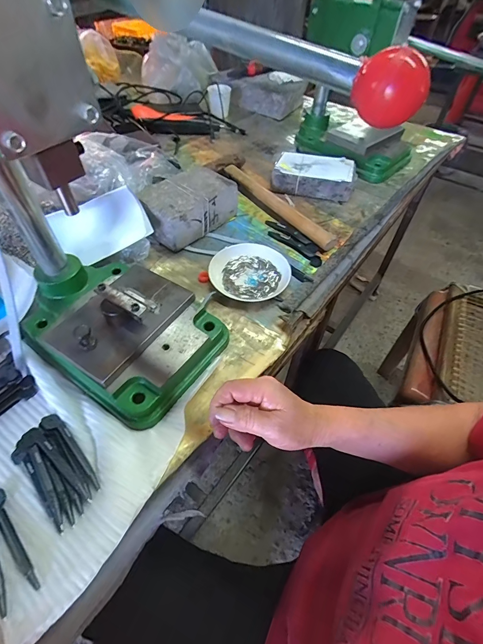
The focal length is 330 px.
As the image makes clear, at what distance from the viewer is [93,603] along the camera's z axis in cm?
28.5

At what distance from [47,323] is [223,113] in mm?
673

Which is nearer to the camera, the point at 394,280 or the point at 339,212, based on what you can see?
the point at 339,212

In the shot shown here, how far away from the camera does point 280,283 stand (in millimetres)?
479

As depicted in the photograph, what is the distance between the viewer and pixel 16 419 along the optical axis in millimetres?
354

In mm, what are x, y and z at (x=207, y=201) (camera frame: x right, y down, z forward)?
(-54, -188, 513)

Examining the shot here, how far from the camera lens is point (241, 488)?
0.801m

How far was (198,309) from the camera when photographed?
41.1cm

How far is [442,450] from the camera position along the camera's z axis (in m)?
0.315

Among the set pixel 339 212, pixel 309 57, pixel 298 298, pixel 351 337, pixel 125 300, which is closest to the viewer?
pixel 309 57

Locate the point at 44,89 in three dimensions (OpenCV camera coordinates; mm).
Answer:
(-120, -142, 200)

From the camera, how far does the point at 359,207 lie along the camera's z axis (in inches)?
24.06

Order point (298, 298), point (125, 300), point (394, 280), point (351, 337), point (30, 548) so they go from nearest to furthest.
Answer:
point (30, 548)
point (125, 300)
point (298, 298)
point (351, 337)
point (394, 280)

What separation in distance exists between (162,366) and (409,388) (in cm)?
42.6

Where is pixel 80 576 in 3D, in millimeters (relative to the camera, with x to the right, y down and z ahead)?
(-128, 202, 260)

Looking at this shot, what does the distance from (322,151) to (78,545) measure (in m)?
0.797

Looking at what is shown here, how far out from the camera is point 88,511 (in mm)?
297

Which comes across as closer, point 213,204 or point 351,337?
point 213,204

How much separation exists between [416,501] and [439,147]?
2.442 feet

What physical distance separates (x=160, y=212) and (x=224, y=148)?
37.7cm

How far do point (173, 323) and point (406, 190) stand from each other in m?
0.526

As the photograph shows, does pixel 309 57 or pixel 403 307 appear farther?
pixel 403 307

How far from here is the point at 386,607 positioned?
0.217 meters
